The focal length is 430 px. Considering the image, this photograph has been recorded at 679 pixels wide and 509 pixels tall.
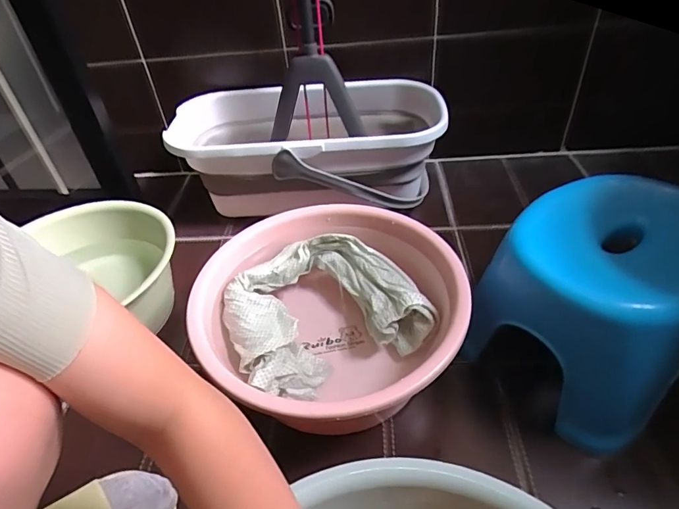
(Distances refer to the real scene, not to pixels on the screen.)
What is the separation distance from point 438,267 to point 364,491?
0.273 metres

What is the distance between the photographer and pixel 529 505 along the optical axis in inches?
13.93

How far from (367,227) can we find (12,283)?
51.4 cm

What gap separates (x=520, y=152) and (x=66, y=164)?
3.192 feet

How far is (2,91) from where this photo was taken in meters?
0.769

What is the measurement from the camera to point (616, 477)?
53.3 cm

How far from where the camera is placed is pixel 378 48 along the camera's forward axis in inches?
35.06

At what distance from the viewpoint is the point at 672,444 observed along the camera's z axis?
1.664 feet

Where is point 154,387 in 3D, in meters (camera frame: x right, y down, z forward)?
(-0.114, 0.082, 0.265)

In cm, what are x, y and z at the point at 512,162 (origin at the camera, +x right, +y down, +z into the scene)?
(39.8, -21.3, 100.8)

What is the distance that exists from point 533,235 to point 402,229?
18.5 centimetres

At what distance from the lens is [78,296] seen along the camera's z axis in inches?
8.96

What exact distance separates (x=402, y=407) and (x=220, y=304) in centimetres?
28.0

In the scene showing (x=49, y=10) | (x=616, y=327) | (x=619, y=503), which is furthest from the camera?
(x=49, y=10)

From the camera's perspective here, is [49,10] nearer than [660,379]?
No

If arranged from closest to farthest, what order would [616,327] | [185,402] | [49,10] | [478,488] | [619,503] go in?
[185,402] < [478,488] < [616,327] < [619,503] < [49,10]

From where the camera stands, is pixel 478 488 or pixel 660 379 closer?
pixel 478 488

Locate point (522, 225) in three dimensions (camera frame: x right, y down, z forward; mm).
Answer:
(225, -35, 539)

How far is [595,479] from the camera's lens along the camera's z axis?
543 millimetres

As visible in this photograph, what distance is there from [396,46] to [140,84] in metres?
0.570

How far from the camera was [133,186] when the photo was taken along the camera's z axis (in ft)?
2.855

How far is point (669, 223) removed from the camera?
1.662 ft

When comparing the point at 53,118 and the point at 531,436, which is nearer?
the point at 531,436
